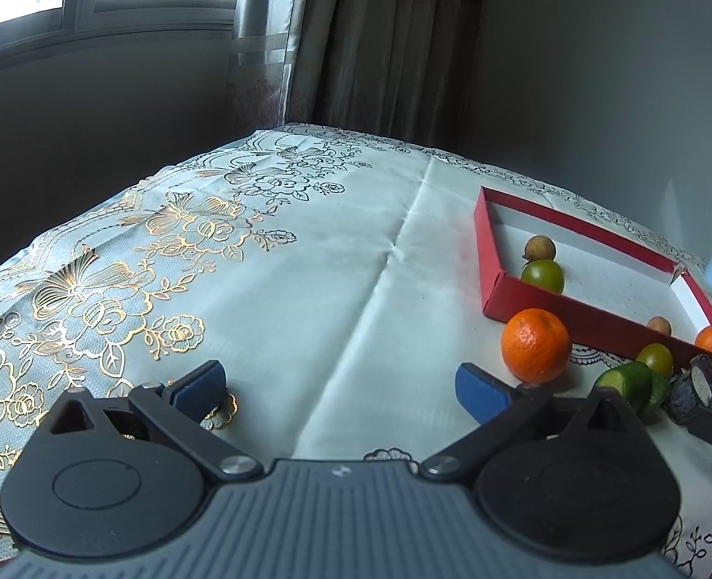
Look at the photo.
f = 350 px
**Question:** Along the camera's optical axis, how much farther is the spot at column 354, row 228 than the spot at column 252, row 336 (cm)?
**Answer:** 11.6 cm

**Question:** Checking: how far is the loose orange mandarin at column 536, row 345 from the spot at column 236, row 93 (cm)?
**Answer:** 74.7 cm

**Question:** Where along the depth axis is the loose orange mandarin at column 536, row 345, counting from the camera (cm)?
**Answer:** 16.8 cm

